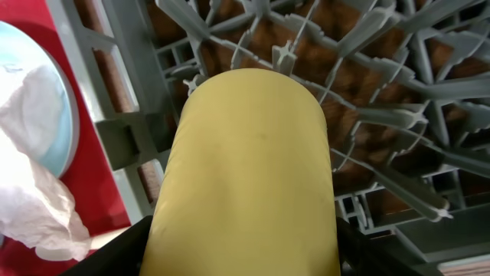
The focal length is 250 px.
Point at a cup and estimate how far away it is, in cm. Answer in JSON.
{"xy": [245, 176], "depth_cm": 7.1}
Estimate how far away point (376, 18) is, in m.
0.124
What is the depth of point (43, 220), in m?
0.239
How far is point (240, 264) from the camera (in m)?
0.060
